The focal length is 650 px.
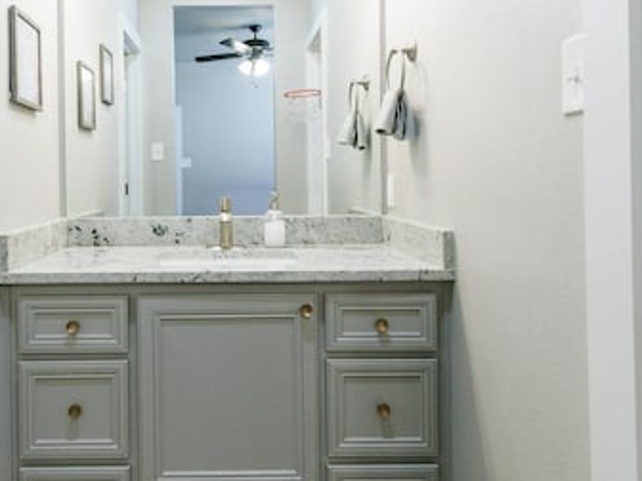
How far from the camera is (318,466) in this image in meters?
1.77

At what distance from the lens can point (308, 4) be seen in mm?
2246

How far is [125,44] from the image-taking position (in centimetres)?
218

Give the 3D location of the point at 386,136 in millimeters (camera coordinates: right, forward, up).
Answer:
(196, 2063, 324)

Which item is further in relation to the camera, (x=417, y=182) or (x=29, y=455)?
(x=417, y=182)

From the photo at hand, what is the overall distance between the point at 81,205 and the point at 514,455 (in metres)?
1.49

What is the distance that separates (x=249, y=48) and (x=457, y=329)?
1.18m

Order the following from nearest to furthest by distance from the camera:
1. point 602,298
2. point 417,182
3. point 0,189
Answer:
point 602,298 < point 0,189 < point 417,182

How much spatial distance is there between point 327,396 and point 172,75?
1.21 metres

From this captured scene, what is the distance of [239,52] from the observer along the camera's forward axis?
2.24m

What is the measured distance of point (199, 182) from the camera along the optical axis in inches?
88.0

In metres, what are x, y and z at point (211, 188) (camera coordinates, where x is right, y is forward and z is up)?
(-0.38, 2.24, 0.18)

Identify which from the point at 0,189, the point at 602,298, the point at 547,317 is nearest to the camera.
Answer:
the point at 602,298

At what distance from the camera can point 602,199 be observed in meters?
1.01

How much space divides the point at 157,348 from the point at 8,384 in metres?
0.40

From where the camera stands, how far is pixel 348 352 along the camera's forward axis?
1.75 m

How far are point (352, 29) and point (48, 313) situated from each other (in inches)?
54.0

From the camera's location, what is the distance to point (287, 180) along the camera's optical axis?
2282 mm

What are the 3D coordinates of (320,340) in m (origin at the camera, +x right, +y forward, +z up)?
(-0.01, 1.74, -0.26)

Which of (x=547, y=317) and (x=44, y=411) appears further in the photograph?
(x=44, y=411)

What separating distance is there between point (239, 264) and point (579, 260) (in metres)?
0.99

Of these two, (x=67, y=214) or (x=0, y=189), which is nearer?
(x=0, y=189)

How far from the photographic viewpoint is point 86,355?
1.64 metres
